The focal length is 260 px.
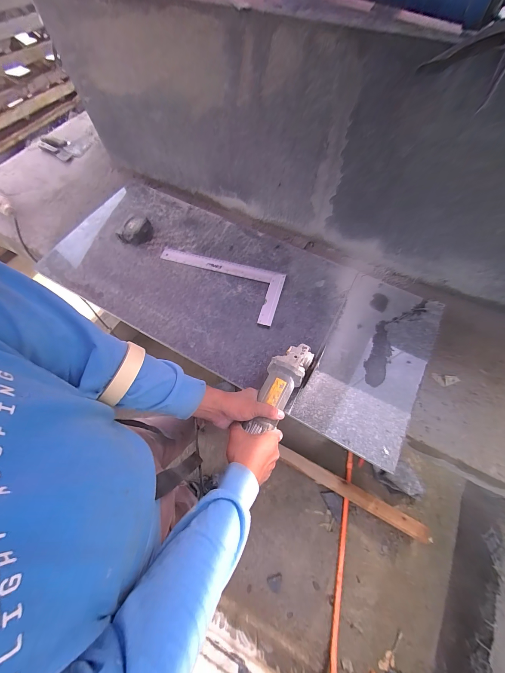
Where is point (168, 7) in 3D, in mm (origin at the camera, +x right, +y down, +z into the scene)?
(-155, -609, 484)

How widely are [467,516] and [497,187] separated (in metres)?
1.243

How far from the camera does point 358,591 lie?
3.362ft

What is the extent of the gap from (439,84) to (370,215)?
261 millimetres

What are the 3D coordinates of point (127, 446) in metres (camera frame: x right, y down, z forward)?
(-0.160, 0.141, 0.334)

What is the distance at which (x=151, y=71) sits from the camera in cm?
62.2

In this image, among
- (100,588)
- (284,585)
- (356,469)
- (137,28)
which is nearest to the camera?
(100,588)

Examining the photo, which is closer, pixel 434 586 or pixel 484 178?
pixel 484 178

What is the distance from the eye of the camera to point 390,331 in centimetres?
64.4

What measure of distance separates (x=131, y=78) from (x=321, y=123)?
0.520 m

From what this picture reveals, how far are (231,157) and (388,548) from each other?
1534mm

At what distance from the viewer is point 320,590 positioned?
1010 mm

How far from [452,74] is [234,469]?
0.688 metres

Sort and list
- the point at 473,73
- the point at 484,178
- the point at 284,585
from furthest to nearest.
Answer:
the point at 284,585 → the point at 484,178 → the point at 473,73

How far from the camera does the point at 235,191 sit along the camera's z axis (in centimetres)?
77.9

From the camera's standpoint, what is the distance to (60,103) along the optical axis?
1.755 m

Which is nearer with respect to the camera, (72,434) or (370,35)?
(72,434)

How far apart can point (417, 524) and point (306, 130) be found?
1406 millimetres

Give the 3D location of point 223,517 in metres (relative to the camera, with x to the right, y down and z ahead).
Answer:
(-0.038, 0.234, 0.338)

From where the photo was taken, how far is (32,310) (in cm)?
27.3

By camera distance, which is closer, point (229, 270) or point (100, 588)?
point (100, 588)

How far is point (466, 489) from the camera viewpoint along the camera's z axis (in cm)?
111.7

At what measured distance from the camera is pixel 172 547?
0.305 m
